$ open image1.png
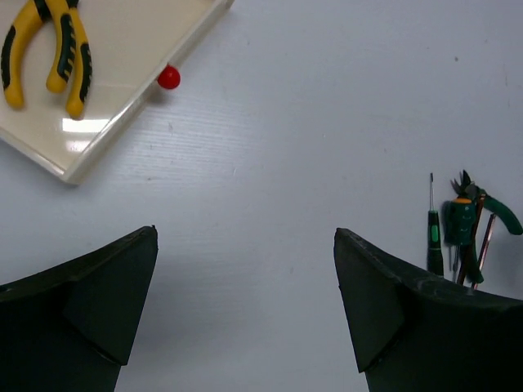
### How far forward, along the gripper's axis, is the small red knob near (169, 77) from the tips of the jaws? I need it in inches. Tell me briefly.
About 6.1 inches.

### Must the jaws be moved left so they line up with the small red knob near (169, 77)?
yes

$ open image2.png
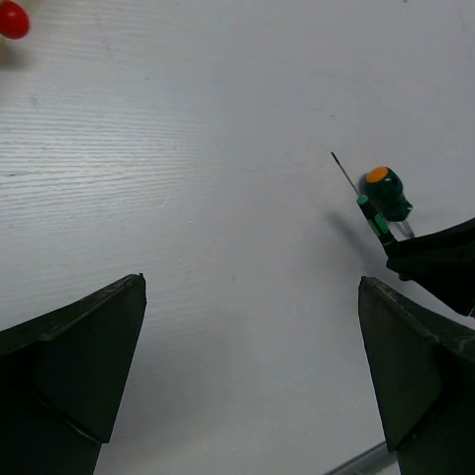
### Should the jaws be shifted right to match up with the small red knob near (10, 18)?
no

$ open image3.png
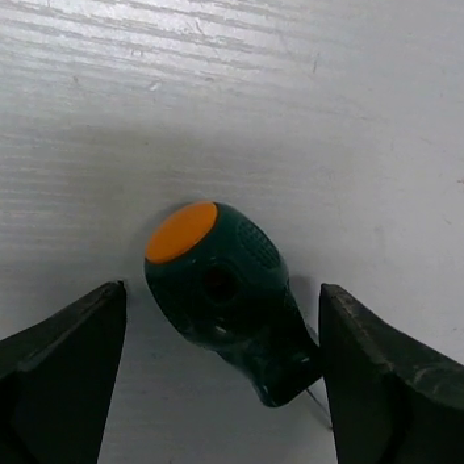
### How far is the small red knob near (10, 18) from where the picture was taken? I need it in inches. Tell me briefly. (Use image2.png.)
Somewhere near 8.4 inches.

